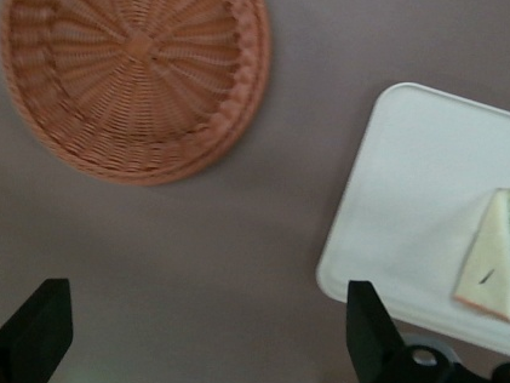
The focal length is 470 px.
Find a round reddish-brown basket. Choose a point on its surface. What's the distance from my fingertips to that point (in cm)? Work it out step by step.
Where the fingertips would meet: pixel (213, 285), depth ≈ 16.3 cm
Round reddish-brown basket: pixel (136, 26), depth ≈ 51.9 cm
Forward = object depth - fingertip depth = 51.9 - 16.3 = 35.6 cm
Right of the fingertips ≈ -11.1 cm
Down from the fingertips ≈ -17.3 cm
Distance = √(forward² + right² + down²) = √(35.6² + (-11.1)² + (-17.3)²) = 41.1 cm
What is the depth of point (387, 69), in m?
0.514
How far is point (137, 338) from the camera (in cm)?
60.4
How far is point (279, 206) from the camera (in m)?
0.553
